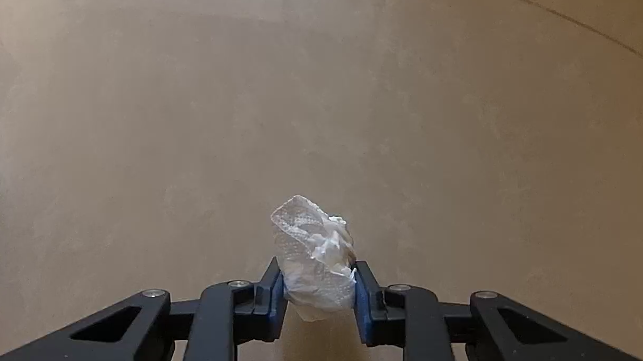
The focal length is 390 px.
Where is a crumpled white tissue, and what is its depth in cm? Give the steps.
Location: (314, 254)
Opposite edges: (281, 262), (353, 247)
Span in pixels = sqrt((353 - 281)^2 + (262 - 247)^2) = 74 px
Real span: about 2.2 cm
Depth = focal length * real span / span in pixels = 390 * 2.2 / 74 = 11.6 cm
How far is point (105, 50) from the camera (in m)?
0.195
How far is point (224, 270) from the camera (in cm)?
15.5
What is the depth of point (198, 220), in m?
0.162
